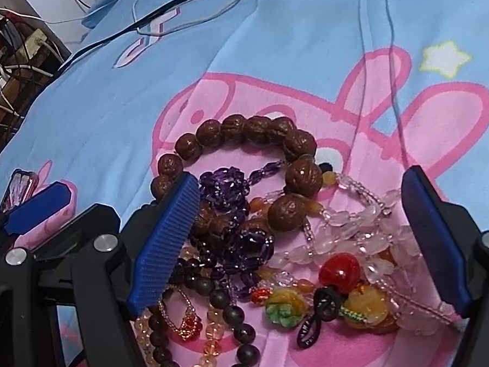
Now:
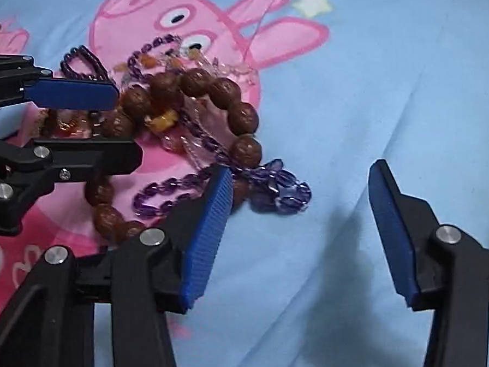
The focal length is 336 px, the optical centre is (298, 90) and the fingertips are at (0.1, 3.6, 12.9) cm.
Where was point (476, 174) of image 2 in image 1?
out of view
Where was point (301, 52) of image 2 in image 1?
[478, 134]
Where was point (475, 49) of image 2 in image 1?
out of view
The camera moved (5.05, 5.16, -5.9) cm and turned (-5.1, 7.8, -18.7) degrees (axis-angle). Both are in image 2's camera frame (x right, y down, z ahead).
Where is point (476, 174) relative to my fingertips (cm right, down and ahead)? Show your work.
Match in image 1: out of view, so can't triangulate
Estimated depth ≈ 14.0 cm
Right of the camera ≈ 8.5 cm
Down from the camera ≈ 4.0 cm
Offset = (right, down, depth) - fingertips = (8.5, 4.0, 14.0) - (0.1, 3.6, 12.9) = (8.4, 0.4, 1.1) cm
Between the fingers? no
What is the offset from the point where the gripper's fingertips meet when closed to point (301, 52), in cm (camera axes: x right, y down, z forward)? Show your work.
Match in image 1: (478, 134)
Lens distortion: too large to triangulate
Estimated depth ≈ 20.5 cm
Right of the camera = (x - centre x) · depth / focal length = (301 - 298) · 20.5 / 336 = 0.2 cm
Down from the camera = (y - centre y) · depth / focal length = (52 - 90) · 20.5 / 336 = -2.3 cm
Offset = (right, down, depth) - fingertips = (0.2, -2.3, 20.5) - (0.1, 3.6, 12.9) = (0.1, -5.9, 7.6) cm
Between the fingers? no
